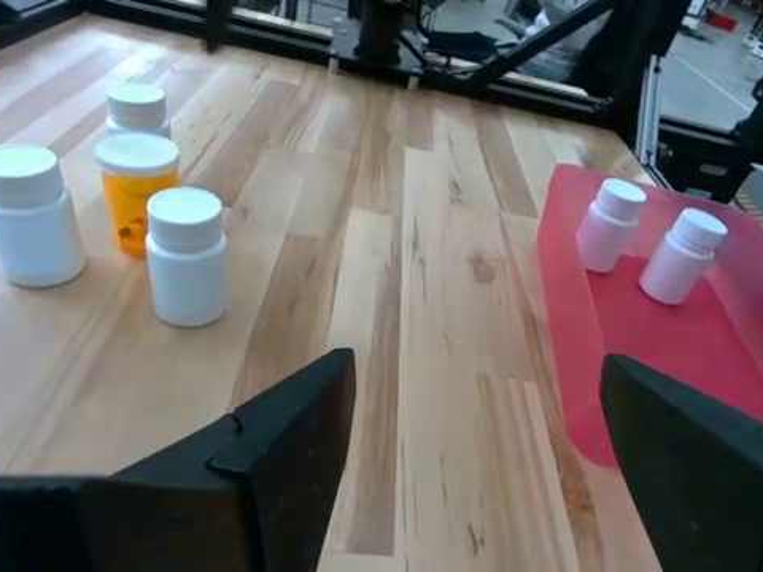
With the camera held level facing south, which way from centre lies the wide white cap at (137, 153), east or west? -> east
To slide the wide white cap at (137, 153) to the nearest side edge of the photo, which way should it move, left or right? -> left
